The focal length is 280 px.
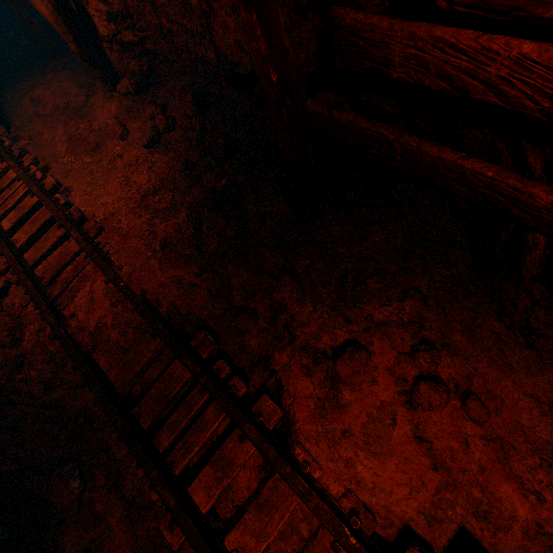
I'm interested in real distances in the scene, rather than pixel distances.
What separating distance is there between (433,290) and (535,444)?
44.9 inches

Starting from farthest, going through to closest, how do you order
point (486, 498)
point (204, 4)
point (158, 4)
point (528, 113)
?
point (158, 4) → point (204, 4) → point (486, 498) → point (528, 113)

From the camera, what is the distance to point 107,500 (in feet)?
7.74

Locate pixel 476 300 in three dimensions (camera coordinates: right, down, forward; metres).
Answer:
(1.50, 0.18, 2.08)

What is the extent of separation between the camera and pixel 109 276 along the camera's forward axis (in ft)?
9.02

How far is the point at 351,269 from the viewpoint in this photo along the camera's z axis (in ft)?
7.98

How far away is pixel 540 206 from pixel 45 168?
5.75m

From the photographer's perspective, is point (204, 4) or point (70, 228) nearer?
point (204, 4)

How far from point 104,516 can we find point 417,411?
2691 mm

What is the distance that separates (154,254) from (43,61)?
5659mm

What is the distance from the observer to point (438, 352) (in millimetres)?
1956

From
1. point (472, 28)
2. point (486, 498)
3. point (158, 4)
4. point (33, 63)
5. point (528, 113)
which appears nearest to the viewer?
point (528, 113)

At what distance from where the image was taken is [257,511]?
1.87m

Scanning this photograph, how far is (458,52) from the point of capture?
105 centimetres

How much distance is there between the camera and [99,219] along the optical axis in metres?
3.37

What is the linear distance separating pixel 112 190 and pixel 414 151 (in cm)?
354

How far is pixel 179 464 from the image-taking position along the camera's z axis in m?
2.09

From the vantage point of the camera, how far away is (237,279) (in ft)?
8.95

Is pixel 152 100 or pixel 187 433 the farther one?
pixel 152 100

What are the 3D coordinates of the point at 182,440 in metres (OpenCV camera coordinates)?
(-0.73, 1.27, 2.14)

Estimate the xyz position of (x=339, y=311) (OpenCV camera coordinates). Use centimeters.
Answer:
(53, 30, 234)

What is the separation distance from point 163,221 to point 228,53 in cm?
179

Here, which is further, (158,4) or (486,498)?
(158,4)
